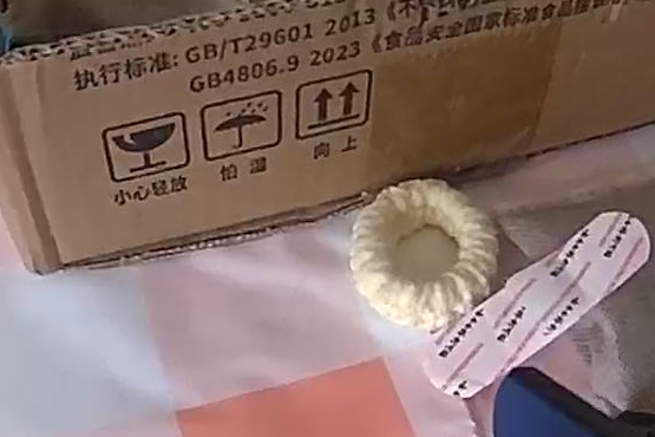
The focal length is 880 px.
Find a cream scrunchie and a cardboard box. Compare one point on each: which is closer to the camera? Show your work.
Cream scrunchie: pixel (408, 207), depth ≈ 23.9 cm
Cardboard box: pixel (119, 143), depth ≈ 21.1 cm
Comparison: 21.1 < 23.9
Answer: cardboard box
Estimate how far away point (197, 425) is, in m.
0.212
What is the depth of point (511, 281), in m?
0.219
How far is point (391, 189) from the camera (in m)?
0.243
